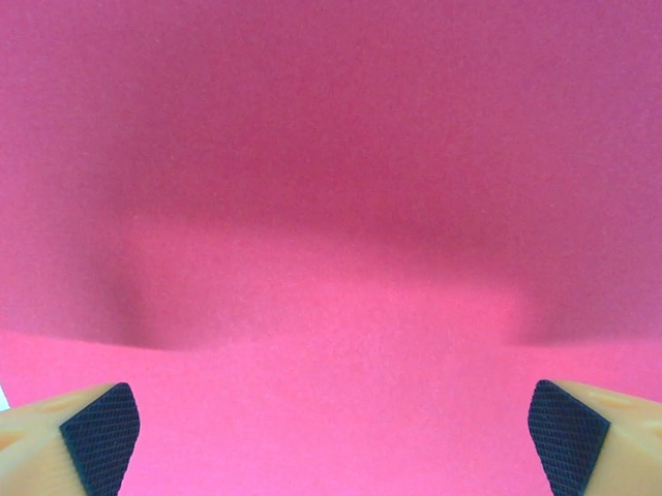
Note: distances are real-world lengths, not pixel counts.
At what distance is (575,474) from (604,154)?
6.5 centimetres

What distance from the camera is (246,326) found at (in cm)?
10.4

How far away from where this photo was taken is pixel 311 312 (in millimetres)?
102

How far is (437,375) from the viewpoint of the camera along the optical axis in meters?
0.110

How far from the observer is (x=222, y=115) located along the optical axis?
84 mm

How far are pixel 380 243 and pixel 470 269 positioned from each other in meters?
0.023

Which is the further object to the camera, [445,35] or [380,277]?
[380,277]

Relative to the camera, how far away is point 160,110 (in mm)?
84

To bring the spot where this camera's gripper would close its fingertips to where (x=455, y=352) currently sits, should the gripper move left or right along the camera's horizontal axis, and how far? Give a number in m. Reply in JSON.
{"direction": "right", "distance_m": 0.033}

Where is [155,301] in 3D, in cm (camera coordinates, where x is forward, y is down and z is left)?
(10.1, 1.3, 4.3)

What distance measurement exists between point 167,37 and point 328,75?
0.032 meters

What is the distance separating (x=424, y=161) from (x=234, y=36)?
0.046 meters

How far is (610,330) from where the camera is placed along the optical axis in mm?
104

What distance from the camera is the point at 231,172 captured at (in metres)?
0.089

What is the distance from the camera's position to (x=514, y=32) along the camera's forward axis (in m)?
0.077

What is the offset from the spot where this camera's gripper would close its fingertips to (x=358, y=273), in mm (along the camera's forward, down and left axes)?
(5, -29, -6)

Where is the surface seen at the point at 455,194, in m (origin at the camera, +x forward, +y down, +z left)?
(0.090, -0.012, -0.029)

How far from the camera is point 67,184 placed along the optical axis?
0.090m

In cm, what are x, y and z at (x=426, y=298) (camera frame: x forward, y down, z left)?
(10.0, 1.2, -2.5)

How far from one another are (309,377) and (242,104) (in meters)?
0.071

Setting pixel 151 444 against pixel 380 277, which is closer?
pixel 380 277

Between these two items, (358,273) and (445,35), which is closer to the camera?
(445,35)

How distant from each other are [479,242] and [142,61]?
82 millimetres

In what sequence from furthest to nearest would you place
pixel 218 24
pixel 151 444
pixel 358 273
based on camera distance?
pixel 151 444
pixel 358 273
pixel 218 24

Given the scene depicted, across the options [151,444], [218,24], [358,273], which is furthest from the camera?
[151,444]

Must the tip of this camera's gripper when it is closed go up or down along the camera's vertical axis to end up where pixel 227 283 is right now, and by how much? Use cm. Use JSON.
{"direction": "up", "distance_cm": 2.7}

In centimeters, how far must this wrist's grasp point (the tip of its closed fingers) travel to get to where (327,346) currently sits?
1.7
